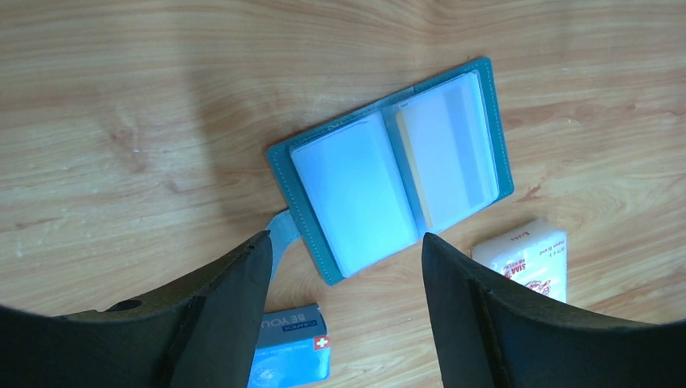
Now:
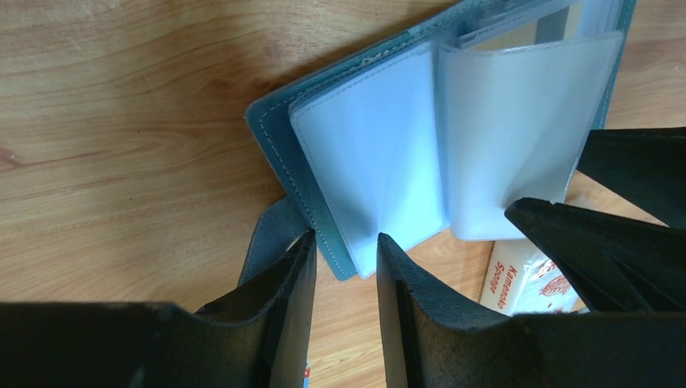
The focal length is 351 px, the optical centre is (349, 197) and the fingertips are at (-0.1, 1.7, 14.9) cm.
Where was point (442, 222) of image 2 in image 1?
[416, 233]
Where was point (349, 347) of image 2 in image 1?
[368, 356]
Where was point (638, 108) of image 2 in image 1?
[554, 150]
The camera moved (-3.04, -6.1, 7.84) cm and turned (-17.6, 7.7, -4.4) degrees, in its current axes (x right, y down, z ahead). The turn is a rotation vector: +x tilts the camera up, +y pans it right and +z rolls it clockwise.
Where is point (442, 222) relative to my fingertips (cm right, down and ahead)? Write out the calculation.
Same point in image 1: (416, 233)
Lens distortion: small
With the camera's turn undone = (416, 233) rotated by (17.6, -7.7, 4.4) degrees = (370, 128)
Disparity in y = 128 - 222 = -94 px
Pixels from centre = 128 - 197 = -69 px
Depth = (focal length * move down - pixels from centre * move ahead) / disparity = (351 * (-6.1) - (-69) * 7.84) / (-94) = (-2141.1 - (-540.96)) / (-94) = -1600.14 / (-94) = 17.0 cm
Right of the camera = (x - centre x) * depth / focal length = (442 - 349) * 17.0 / 351 = 4.5 cm
Down from the camera = (y - centre y) * depth / focal length = (222 - 197) * 17.0 / 351 = 1.2 cm
Offset = (right, down, depth) - fingertips = (4.5, 1.2, 17.0) - (-0.1, 1.7, 14.9) = (4.6, -0.5, 2.1) cm
If I closed now, would that point be between the fingertips? no
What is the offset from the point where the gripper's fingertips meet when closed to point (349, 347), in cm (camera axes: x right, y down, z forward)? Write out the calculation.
Same point in image 1: (368, 356)
Lens distortion: small
With the camera's turn undone = (368, 356) rotated by (17.6, -7.7, 4.4) degrees = (313, 238)
Disparity in y = 238 - 347 = -109 px
Pixels from centre = 238 - 197 = 41 px
Depth = (focal length * move down - pixels from centre * move ahead) / disparity = (351 * (-6.1) - 41 * 7.84) / (-109) = (-2141.1 - 321.44) / (-109) = -2462.54 / (-109) = 22.6 cm
Right of the camera = (x - centre x) * depth / focal length = (349 - 349) * 22.6 / 351 = 0.0 cm
Down from the camera = (y - centre y) * depth / focal length = (347 - 197) * 22.6 / 351 = 9.7 cm
Offset = (right, down, depth) - fingertips = (0.0, 9.7, 22.6) - (-0.1, 1.7, 14.9) = (0.1, 8.0, 7.7) cm
If I closed now, would that point be between the fingertips? no
